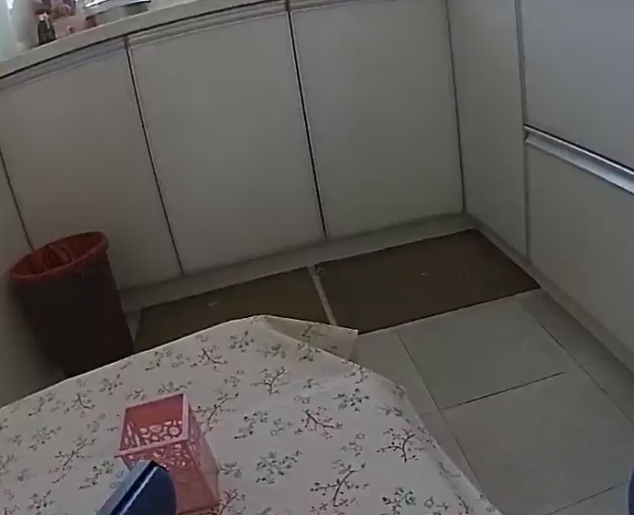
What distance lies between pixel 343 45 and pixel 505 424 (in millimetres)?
979

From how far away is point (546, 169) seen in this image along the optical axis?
105.8cm

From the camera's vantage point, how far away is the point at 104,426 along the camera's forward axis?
2.272ft

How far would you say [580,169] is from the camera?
924 mm

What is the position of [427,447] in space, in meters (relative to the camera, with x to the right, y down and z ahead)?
(0.115, 0.202, 0.570)

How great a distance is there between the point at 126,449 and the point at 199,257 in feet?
3.49

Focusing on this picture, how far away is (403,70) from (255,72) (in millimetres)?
380

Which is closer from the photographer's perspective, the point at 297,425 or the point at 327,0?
the point at 297,425

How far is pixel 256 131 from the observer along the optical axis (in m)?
1.42

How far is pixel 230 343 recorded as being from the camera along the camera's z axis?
31.64 inches

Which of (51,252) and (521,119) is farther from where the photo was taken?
(51,252)

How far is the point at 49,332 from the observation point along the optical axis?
4.068ft

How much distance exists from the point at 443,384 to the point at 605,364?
32.8 cm

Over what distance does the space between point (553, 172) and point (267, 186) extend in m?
0.74

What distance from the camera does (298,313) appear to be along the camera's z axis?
4.608ft

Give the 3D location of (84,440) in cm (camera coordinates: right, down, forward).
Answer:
(-31.3, 23.0, 67.4)

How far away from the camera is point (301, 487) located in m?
0.54

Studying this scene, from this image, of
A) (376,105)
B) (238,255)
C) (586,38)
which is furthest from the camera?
(238,255)

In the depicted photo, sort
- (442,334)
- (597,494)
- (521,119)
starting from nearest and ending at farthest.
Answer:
(597,494) < (521,119) < (442,334)

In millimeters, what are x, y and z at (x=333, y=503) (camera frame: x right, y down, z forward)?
(11, 238, 513)

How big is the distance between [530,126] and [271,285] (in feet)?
2.69

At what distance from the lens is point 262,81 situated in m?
1.37
